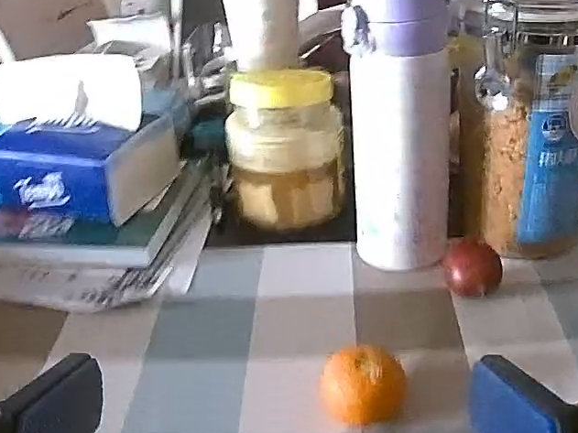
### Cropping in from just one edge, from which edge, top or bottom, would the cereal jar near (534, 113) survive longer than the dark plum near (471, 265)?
bottom

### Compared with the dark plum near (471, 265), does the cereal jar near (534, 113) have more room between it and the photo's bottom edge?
yes

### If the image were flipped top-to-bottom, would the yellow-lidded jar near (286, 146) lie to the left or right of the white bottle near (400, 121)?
left

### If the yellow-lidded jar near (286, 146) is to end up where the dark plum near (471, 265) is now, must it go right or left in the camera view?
right

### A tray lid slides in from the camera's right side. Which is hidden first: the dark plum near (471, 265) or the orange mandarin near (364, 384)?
the dark plum

